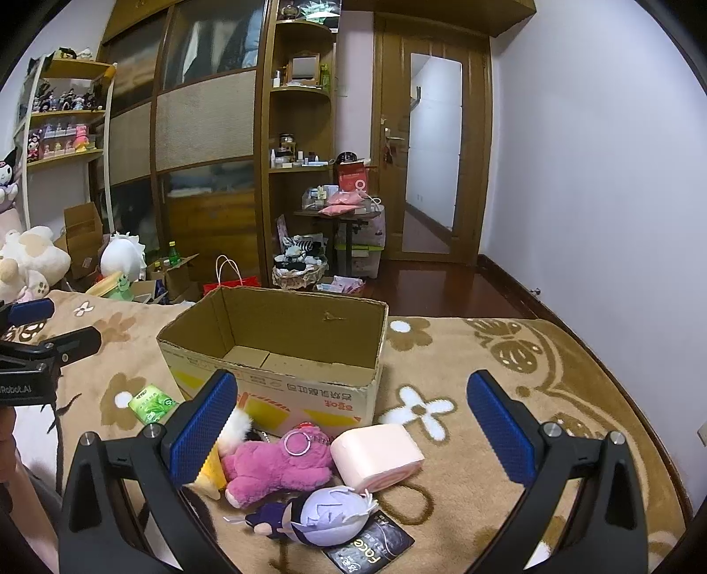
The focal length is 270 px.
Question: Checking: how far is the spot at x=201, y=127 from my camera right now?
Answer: The spot at x=201, y=127 is at a depth of 1.06 m.

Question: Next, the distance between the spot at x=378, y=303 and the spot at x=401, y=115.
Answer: The distance of the spot at x=378, y=303 from the spot at x=401, y=115 is about 1.79 m.

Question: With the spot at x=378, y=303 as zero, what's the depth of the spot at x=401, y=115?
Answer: Subtracting the depth of the spot at x=378, y=303 from that of the spot at x=401, y=115 gives 1.25 m.

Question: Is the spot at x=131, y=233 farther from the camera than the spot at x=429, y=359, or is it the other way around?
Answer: From the camera's viewpoint, the farther of the spot at x=131, y=233 and the spot at x=429, y=359 is the spot at x=131, y=233.

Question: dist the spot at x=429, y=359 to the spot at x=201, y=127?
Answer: From the spot at x=429, y=359 to the spot at x=201, y=127 it is 1.47 m.

